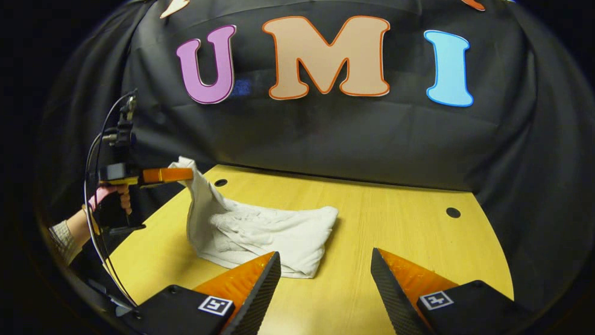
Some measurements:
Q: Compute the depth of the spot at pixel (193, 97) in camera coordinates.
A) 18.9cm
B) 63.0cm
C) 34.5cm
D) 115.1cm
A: B)
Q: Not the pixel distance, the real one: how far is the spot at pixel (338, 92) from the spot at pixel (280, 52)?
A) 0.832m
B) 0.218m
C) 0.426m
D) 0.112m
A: B)
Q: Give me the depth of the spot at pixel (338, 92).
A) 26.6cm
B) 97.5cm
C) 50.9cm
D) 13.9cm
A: C)
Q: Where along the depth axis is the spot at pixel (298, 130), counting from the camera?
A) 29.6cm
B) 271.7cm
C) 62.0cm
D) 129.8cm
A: C)
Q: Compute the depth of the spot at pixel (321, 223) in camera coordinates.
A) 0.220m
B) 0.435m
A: B)
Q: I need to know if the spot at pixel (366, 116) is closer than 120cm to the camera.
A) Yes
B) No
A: A)
